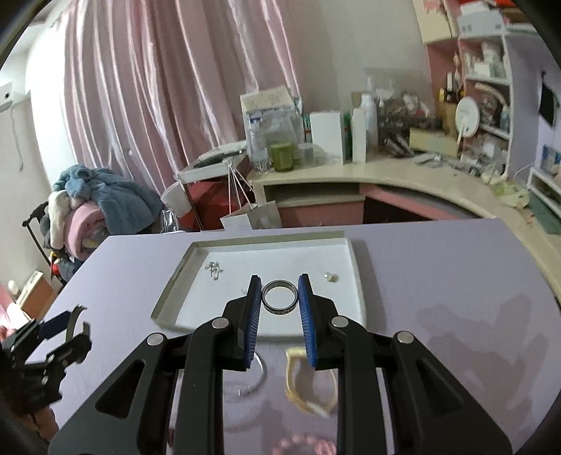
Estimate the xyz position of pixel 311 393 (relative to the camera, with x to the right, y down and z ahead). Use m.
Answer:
(0.033, 0.176, 0.177)

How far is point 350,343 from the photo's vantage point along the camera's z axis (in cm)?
6.1

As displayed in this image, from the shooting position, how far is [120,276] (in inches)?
15.47

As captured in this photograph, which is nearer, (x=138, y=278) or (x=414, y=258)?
(x=414, y=258)

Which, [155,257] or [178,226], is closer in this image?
[155,257]

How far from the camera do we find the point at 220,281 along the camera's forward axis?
0.344 meters

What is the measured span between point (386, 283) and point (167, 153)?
1134 mm

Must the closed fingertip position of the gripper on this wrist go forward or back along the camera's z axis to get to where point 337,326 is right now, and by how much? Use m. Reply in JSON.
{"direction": "back", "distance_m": 0.058}

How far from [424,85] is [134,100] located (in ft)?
4.979

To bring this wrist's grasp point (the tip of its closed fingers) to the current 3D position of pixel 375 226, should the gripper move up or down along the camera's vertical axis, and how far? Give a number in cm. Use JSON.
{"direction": "up", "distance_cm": 3.9}

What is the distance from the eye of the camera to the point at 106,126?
932 millimetres

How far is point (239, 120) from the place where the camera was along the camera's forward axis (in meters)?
0.947

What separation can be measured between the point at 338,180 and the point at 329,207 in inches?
4.79

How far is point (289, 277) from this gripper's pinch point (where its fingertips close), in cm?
20.1

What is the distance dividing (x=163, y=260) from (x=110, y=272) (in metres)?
0.179

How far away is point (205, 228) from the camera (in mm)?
828

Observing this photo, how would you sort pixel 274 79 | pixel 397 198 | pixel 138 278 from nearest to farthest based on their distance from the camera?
pixel 138 278
pixel 397 198
pixel 274 79

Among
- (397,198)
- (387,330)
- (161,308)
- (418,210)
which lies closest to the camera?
(387,330)

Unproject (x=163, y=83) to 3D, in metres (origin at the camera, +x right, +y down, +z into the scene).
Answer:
(-0.579, -0.718, 0.776)

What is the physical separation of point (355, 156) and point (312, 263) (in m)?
0.539

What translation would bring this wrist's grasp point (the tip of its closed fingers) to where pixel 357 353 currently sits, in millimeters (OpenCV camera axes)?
(23, 3, -73)

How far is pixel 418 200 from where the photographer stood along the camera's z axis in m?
0.562

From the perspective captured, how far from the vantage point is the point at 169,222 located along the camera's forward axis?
89.3 centimetres

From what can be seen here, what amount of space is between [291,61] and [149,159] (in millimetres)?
913

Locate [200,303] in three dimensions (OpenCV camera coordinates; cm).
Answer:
(-12.4, 11.9, 30.8)

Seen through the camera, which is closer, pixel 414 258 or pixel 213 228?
pixel 414 258

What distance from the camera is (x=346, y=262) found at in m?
0.328
